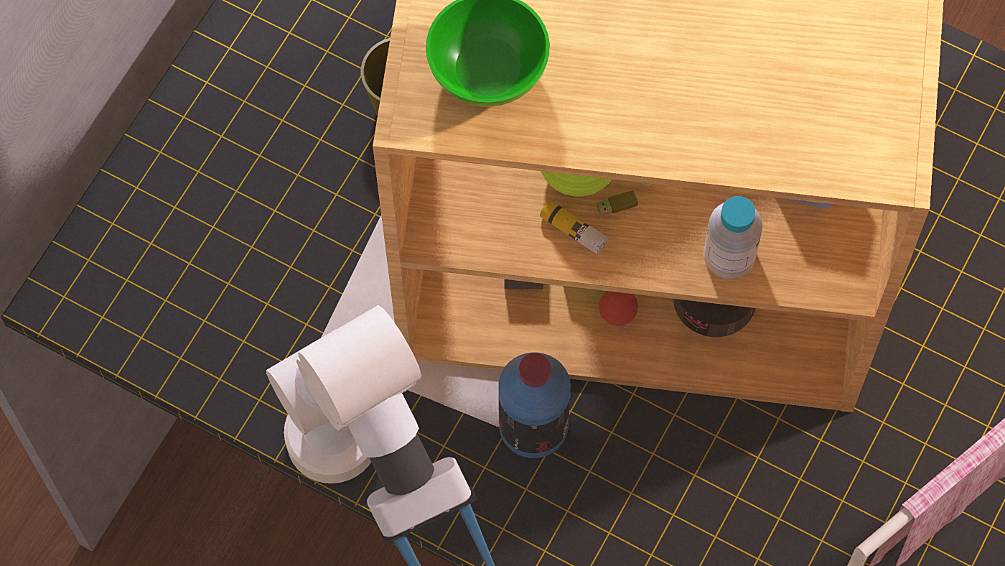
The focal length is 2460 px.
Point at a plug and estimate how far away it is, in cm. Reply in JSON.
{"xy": [617, 203], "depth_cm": 228.3}
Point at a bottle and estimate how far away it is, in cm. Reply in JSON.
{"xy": [733, 238], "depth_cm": 219.2}
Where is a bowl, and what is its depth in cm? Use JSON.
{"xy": [487, 50], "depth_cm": 207.5}
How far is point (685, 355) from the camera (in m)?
2.495
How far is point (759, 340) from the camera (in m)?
2.501
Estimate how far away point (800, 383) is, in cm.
248.3
